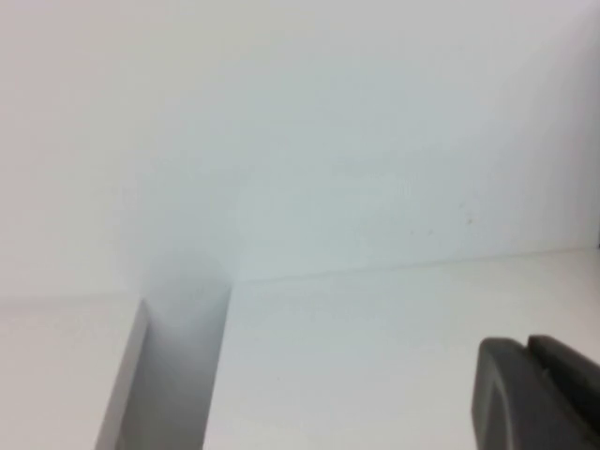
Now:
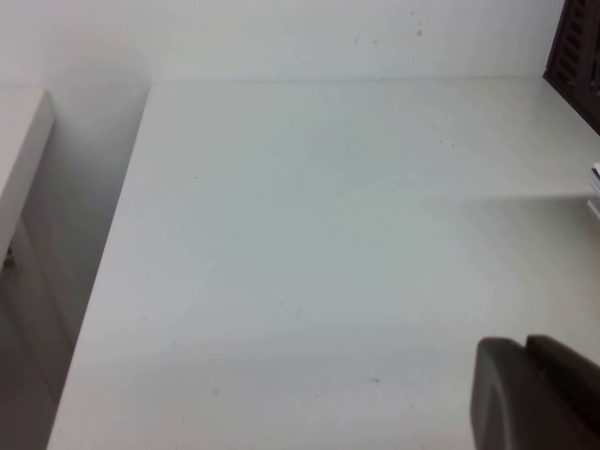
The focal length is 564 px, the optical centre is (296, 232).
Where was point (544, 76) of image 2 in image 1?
[597, 247]
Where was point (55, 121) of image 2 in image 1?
[149, 325]
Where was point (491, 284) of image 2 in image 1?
out of view
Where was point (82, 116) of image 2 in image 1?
[173, 318]
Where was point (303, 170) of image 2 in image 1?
[377, 362]
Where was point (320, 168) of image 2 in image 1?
[393, 359]
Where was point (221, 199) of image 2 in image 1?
[303, 398]
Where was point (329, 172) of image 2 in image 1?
[402, 363]
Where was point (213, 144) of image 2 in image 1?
[291, 341]
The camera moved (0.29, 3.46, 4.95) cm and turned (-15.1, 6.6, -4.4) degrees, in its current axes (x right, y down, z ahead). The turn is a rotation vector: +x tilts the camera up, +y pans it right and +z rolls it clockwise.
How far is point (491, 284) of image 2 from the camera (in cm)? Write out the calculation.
In image 1: out of view, so can't triangulate
Estimated depth ≈ 36.6 cm
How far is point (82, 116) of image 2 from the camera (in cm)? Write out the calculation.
In image 1: (173, 318)
Lens distortion: small
Corrected for the turn = (173, 318) rotated by (15.1, -6.6, 4.4) degrees = (102, 156)
Parallax in y = 156 - 116 = 40 px
Pixels from centre = 156 - 232 = -76 px
Depth = (focal length · move down - pixels from centre · move ahead) / parallax = (564 · 3.46 - (-76) · 4.95) / 40 = (1951.44 - (-376.2)) / 40 = 2327.64 / 40 = 58.2 cm
